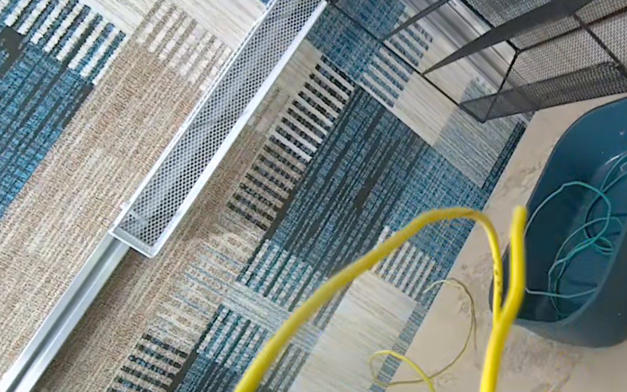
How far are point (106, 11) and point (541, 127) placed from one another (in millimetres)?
583

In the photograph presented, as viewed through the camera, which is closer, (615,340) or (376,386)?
(615,340)

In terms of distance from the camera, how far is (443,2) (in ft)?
2.408

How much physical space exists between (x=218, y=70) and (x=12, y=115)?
0.755 feet

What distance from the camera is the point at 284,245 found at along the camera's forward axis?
81.8 centimetres

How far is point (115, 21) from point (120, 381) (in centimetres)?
42.2

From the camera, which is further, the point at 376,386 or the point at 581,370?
the point at 376,386

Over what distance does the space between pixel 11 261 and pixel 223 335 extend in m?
0.247

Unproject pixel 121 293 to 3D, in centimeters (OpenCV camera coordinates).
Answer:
(-23.1, 12.2, 77.9)

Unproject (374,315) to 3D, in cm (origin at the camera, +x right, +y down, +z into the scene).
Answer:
(9.6, 17.5, 84.1)

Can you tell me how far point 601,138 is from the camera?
54.4 centimetres

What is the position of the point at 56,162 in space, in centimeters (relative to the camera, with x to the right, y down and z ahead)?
(-28.8, -3.1, 76.7)

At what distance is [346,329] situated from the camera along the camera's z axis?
2.731 ft

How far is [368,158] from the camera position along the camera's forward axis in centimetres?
84.2

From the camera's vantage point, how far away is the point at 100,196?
776mm

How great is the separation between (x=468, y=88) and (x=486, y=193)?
16.3 cm

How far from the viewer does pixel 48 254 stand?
0.764 m

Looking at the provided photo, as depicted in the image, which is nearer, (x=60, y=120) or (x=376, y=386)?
(x=60, y=120)

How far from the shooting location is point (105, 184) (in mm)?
777

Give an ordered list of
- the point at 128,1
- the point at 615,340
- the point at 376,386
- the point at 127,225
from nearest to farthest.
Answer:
the point at 615,340
the point at 127,225
the point at 128,1
the point at 376,386

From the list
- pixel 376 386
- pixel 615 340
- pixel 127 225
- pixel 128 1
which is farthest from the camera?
pixel 376 386

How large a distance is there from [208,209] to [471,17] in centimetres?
44.6

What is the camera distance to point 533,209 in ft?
1.795
